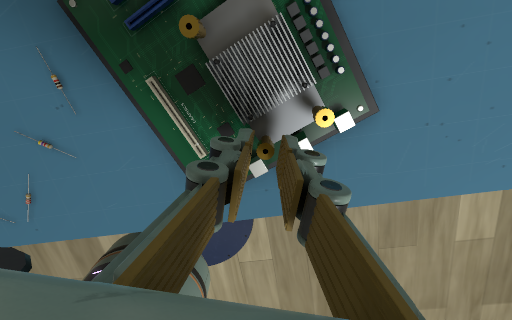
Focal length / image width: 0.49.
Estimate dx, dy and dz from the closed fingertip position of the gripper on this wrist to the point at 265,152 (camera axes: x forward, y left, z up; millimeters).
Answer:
(23, -1, 6)

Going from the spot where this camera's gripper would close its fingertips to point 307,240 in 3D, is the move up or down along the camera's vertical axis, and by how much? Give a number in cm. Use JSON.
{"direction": "down", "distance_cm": 4.1}

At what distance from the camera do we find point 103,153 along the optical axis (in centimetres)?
30.5

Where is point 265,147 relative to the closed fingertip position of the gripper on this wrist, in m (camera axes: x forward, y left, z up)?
(0.017, -0.001, 0.010)

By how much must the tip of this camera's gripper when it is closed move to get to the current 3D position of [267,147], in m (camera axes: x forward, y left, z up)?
(0.017, -0.002, 0.010)

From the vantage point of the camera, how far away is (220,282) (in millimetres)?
1418

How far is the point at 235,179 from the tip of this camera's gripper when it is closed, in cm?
7.1

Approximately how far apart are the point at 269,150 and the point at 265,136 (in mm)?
30

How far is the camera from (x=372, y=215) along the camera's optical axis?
4.018 feet

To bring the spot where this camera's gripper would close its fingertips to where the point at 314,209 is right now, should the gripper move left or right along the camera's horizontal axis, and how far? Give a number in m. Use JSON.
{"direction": "right", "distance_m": 0.020}

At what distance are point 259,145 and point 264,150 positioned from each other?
0.013 m

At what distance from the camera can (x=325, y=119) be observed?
0.212 meters

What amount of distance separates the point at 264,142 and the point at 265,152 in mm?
10

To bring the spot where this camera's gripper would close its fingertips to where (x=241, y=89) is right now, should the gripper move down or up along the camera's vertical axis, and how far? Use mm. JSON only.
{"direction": "up", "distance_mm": 56}

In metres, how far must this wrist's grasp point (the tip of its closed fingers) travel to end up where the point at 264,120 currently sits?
0.058

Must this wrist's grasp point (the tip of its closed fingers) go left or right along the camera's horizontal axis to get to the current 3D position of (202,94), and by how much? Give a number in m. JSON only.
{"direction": "left", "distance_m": 0.060}

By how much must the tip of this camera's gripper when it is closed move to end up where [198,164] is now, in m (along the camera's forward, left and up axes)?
(-0.075, 0.036, -0.003)

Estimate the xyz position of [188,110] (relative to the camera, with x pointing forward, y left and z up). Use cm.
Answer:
(26.0, 6.9, 5.0)

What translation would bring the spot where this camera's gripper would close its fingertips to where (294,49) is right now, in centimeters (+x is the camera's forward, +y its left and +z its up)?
(1.5, -2.5, 9.2)

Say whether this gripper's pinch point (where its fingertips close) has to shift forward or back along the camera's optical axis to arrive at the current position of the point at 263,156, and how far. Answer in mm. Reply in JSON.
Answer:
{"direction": "forward", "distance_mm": 20}
